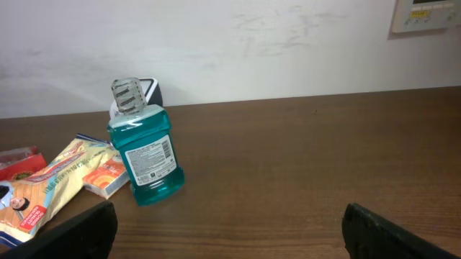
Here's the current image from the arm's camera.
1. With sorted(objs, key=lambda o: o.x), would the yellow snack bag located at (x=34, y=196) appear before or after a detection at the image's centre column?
Before.
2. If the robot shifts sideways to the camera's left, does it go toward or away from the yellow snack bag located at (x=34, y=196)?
Toward.
